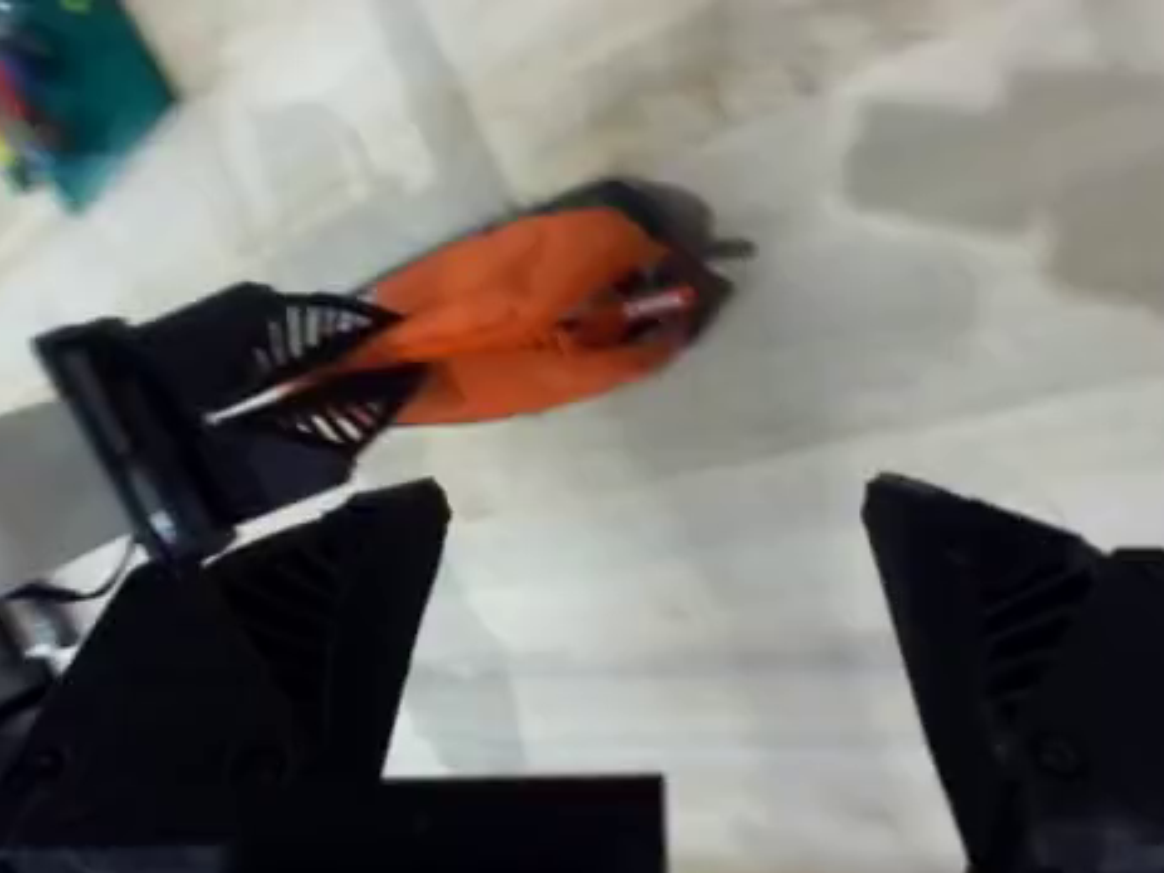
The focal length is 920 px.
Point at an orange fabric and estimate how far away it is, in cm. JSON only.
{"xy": [496, 298], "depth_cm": 34.9}
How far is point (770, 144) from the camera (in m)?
0.361
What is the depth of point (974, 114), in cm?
32.1
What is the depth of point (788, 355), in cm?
39.5
